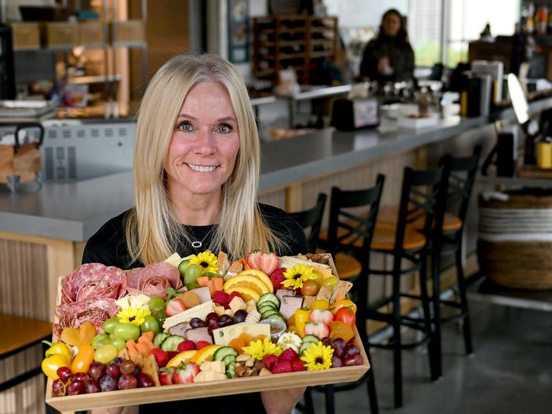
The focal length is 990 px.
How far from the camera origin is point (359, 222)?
14.0ft

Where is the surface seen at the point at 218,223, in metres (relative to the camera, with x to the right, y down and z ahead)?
(-0.12, 0.03, 2.11)

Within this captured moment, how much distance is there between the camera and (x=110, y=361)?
65.8 inches

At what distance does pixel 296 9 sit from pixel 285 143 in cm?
575

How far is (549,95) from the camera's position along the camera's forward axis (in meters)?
7.52

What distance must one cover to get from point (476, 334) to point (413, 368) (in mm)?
691

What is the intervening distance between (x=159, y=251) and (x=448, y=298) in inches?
167

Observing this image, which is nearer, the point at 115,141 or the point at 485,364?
the point at 115,141

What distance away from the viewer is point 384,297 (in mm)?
5425

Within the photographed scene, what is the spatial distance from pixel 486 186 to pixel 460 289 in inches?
46.3

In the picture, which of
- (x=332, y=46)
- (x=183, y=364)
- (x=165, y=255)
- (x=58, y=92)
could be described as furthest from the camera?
(x=332, y=46)

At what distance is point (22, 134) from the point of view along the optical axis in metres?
5.76

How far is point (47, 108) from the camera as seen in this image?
21.3 feet

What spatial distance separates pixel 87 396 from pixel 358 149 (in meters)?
3.30

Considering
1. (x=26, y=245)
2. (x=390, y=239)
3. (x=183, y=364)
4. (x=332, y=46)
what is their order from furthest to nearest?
(x=332, y=46)
(x=390, y=239)
(x=26, y=245)
(x=183, y=364)

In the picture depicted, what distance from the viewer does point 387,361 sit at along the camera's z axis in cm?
511

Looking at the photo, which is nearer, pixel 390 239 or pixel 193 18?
pixel 390 239

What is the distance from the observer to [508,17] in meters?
13.2

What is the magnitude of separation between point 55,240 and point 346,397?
6.06ft

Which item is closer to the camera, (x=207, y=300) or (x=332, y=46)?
(x=207, y=300)

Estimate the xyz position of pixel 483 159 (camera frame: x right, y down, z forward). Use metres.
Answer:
(1.42, -0.32, 6.76)

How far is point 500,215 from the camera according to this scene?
5536 millimetres

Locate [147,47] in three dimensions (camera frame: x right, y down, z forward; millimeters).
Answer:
(-1156, -1433, 8926)
